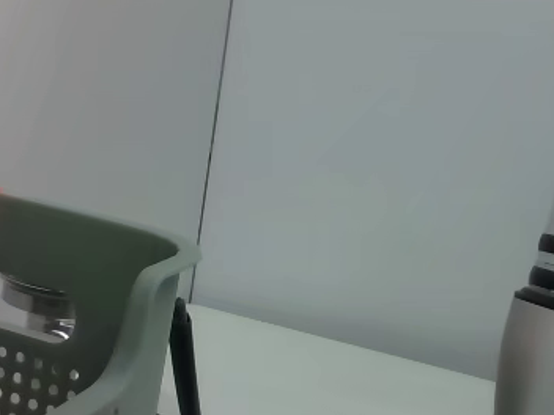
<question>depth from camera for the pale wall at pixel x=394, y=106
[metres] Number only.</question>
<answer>0.933</answer>
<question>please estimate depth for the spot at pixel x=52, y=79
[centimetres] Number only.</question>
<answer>72.7</answer>
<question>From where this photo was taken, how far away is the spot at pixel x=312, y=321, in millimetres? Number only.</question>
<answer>981</answer>
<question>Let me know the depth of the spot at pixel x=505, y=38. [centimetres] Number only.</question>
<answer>89.7</answer>
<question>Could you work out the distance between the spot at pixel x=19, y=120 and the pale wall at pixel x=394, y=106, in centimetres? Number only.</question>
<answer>38.0</answer>
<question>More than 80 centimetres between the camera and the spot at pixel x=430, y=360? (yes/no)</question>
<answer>yes</answer>
